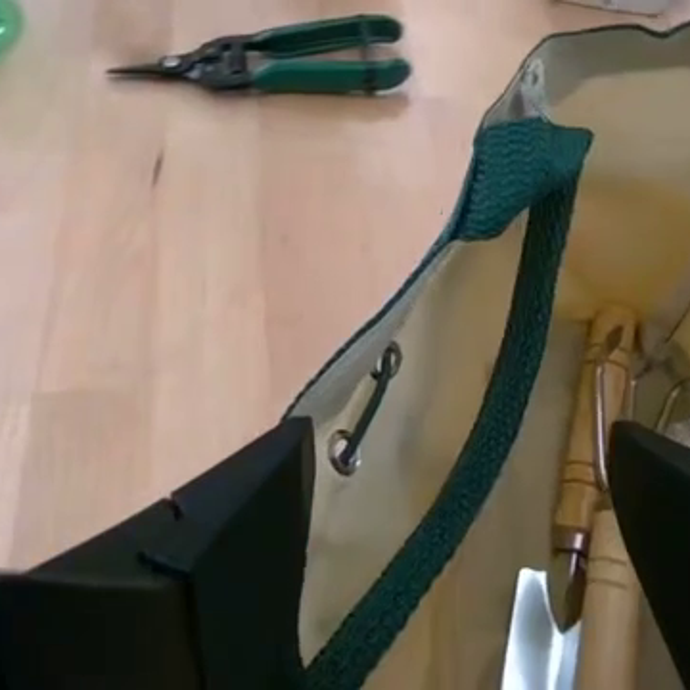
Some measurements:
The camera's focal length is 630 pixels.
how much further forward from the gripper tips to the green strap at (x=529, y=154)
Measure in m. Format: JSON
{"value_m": 0.034}
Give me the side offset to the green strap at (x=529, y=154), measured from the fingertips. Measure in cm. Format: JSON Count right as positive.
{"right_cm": 1.4}
